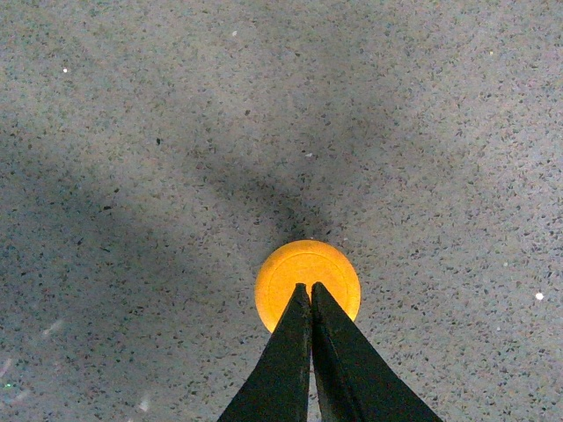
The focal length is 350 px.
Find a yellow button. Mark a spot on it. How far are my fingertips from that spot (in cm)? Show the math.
Where the fingertips would meet: pixel (309, 293), depth: about 10.0 cm
Yellow button: pixel (308, 263), depth: about 12.7 cm
Forward = object depth - fingertip depth = 12.7 - 10.0 = 2.7 cm
Right of the fingertips: about 0.2 cm
Down from the fingertips: about -0.5 cm
Distance = sqrt(forward^2 + right^2 + down^2) = sqrt(2.7^2 + 0.2^2 + (-0.5)^2) = 2.8 cm
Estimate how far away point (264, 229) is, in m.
0.205
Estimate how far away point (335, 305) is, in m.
0.087
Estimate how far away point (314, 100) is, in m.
0.219
